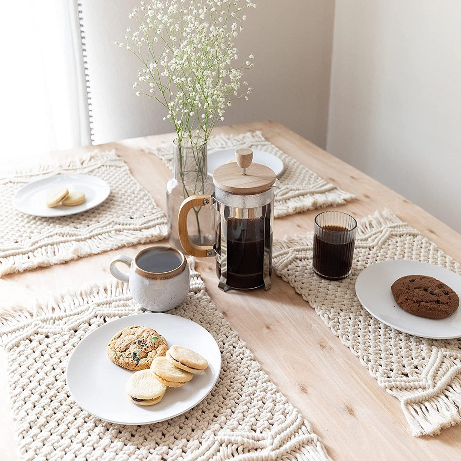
### For my depth test, please say which of the ceramic mug at pixel [156, 277] and the macrame placemat at pixel [290, 179] is the farther object.
macrame placemat

### Tell me: the white round plate at pixel [113, 377] or the glass vase at pixel [186, 188], which is nearer the camera?
white round plate

### Of the two, point [307, 159] and the wooden lid of french press at pixel [243, 175], which is closest to the camera?
wooden lid of french press at pixel [243, 175]

### Depth-wise, which is further back, point [417, 93] or point [228, 273]?
point [417, 93]

### How far away from the viewer does the french press coffee maker at pixel [237, 223] sit, in metres? Leave out the unit.
1.20

### Distance of point [332, 289] from the lens, in metres? Leave out the unit.
1.25

